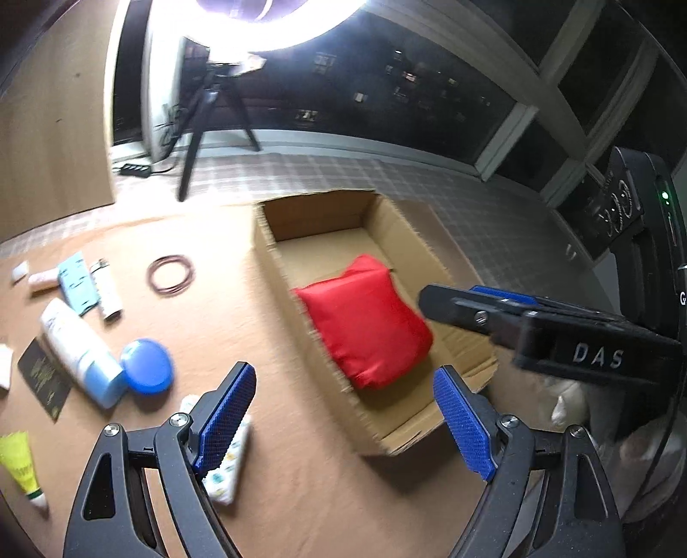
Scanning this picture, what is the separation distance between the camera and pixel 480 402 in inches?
3.25

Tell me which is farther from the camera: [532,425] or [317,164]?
[317,164]

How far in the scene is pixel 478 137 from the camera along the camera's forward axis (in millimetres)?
628

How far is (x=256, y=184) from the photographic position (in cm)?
36.0

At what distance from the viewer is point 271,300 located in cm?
26.3

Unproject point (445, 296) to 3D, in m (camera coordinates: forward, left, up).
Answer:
(0.119, -0.048, -0.001)

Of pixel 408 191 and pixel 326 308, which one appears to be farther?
pixel 408 191

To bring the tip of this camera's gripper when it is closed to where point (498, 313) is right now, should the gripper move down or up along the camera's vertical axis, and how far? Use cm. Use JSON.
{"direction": "up", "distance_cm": 2.7}

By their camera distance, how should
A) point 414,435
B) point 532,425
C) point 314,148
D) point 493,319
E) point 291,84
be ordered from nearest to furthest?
point 493,319 < point 414,435 < point 532,425 < point 291,84 < point 314,148

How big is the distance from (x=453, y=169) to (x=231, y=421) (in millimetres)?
810

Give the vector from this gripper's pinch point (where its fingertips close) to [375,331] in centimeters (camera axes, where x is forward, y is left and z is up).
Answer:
(9.5, -2.6, 0.2)

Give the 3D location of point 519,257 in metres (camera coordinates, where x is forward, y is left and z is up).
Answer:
(0.526, -0.413, 0.085)

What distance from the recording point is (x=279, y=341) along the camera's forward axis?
243mm

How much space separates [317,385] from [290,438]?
0.181 ft

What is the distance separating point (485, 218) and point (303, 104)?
0.486 metres

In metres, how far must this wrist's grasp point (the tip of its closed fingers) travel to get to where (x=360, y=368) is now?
0.087

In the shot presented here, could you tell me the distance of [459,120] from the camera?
555mm

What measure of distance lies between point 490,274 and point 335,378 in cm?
38.5

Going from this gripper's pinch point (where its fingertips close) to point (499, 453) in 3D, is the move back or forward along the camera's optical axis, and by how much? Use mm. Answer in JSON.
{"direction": "back", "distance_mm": 72}

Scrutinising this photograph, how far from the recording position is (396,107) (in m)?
0.480

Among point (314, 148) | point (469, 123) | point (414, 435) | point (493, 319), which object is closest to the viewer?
point (493, 319)

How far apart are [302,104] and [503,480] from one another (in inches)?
22.18

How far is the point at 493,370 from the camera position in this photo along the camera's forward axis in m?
0.227

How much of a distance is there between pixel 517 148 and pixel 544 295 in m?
0.603

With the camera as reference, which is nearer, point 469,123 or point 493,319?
point 493,319

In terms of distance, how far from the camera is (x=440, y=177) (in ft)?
1.969

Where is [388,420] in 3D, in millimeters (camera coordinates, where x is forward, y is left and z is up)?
(228, -41, -120)
